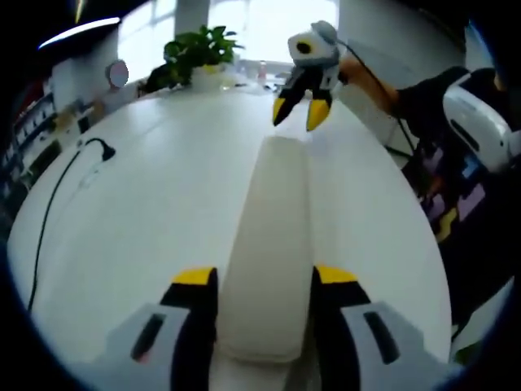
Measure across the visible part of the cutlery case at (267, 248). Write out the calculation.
Actual size ≈ 5.3 cm
Endpoints: (233, 245), (311, 253)
Size in the image = sqrt((311 - 233)^2 + (253 - 245)^2) = 78 px
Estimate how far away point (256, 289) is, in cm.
8.8
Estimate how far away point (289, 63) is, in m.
1.775
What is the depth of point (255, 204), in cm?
14.1
